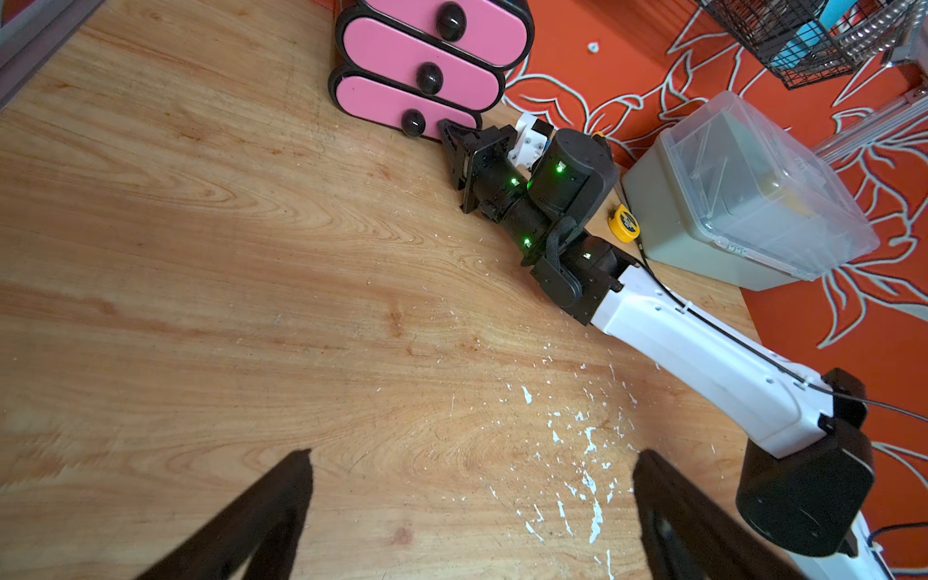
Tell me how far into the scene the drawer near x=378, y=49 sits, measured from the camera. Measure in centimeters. Around 33.8 cm.
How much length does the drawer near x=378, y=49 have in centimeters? Around 18.9 cm.
